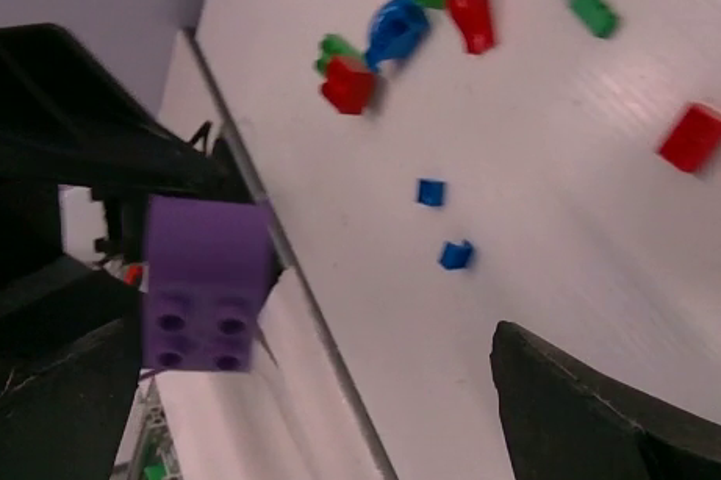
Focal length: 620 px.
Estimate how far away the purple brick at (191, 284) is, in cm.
15.6
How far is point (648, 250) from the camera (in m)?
0.274
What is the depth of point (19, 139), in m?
0.154
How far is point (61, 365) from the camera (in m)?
0.109
